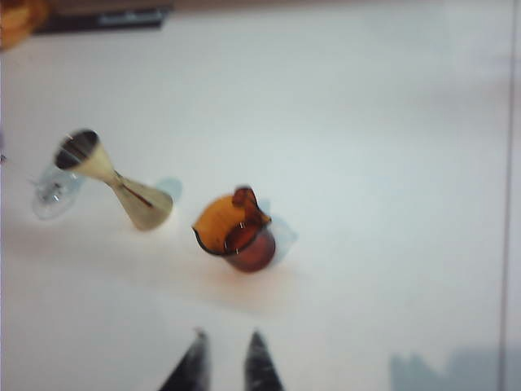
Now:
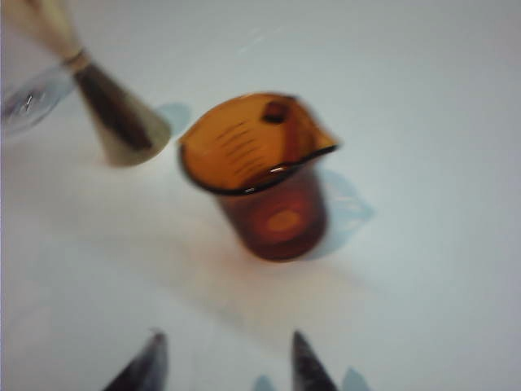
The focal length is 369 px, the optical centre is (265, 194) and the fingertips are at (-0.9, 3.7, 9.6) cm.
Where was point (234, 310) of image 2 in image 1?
[235, 304]
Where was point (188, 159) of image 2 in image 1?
[199, 236]
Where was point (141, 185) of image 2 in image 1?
[163, 240]
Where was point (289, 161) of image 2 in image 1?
[249, 218]
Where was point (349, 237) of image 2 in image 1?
[288, 251]
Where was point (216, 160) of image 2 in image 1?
[213, 230]
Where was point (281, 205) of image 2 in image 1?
[250, 250]
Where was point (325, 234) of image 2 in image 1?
[275, 253]
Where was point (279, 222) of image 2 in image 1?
[253, 258]
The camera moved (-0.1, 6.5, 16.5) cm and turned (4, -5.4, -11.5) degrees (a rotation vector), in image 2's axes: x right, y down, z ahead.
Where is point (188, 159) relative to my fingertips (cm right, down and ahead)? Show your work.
In image 1: (199, 236)
Lens distortion: small
With the camera's turn undone = (199, 236) rotated by (-4, 5.4, 11.5) degrees = (224, 251)
Parallax in y = 251 - 159 = 92 px
Pixels from centre = 251 - 194 = 57 px
Depth = (focal length · move down - pixels from centre · move ahead) / parallax = (369 · 6.5 - 57 · 16.5) / 92 = (2398.5 - 940.5) / 92 = 1458 / 92 = 15.8 cm
Right of the camera = (x - centre x) · depth / focal length = (188 - 265) · 15.8 / 369 = -3.3 cm
Down from the camera = (y - centre y) · depth / focal length = (159 - 194) · 15.8 / 369 = -1.5 cm
From the fingertips = (right, down, depth) - fingertips = (-3.3, -1.5, 15.8) - (-0.9, 3.7, 9.6) = (-2.4, -5.2, 6.2) cm
Between the fingers? no
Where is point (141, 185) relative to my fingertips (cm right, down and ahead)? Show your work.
In image 1: (163, 240)
Lens distortion: small
With the camera's turn undone = (163, 240) rotated by (-4, 5.4, 11.5) degrees = (189, 247)
Parallax in y = 247 - 185 = 62 px
Pixels from centre = 247 - 194 = 53 px
Depth = (focal length · move down - pixels from centre · move ahead) / parallax = (369 · 6.5 - 53 · 16.5) / 62 = (2398.5 - 874.5) / 62 = 1524 / 62 = 24.6 cm
Right of the camera = (x - centre x) · depth / focal length = (141 - 265) · 24.6 / 369 = -8.3 cm
Down from the camera = (y - centre y) · depth / focal length = (185 - 194) · 24.6 / 369 = -0.6 cm
From the fingertips = (right, down, depth) - fingertips = (-8.3, -0.6, 24.6) - (-0.9, 3.7, 9.6) = (-7.4, -4.3, 15.0) cm
Between the fingers? no
